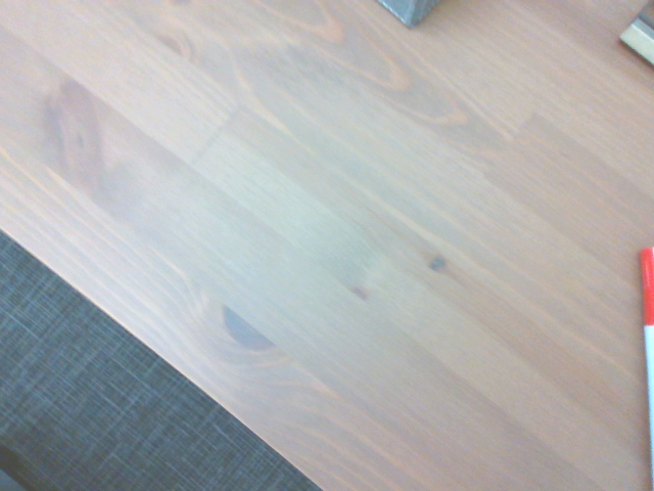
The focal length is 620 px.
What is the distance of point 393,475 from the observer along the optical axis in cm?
31.3

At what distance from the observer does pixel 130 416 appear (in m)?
1.108

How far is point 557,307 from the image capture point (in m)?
0.324

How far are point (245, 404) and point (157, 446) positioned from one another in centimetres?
87.9

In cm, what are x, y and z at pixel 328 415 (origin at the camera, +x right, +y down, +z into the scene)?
(0.0, 8.9, 31.5)

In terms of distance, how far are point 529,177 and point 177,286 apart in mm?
195

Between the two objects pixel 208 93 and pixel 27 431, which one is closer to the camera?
pixel 208 93

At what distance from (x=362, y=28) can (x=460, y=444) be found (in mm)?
226

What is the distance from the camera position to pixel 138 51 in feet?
1.108

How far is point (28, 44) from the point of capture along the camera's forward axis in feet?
1.110

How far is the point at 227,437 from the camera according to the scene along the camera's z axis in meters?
1.111

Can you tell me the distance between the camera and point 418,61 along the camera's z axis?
33.9 cm

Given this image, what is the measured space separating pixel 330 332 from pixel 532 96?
167 millimetres

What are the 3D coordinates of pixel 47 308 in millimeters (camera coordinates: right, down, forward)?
(-504, 122, 1120)

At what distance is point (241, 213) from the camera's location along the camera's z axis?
327 mm

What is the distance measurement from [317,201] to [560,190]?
0.425ft

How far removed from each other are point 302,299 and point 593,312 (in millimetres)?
151

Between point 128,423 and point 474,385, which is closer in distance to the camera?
point 474,385

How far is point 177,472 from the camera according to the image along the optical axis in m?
1.102

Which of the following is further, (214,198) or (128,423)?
(128,423)

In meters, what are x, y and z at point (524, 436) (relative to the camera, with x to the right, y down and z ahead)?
(0.099, 0.099, 0.315)
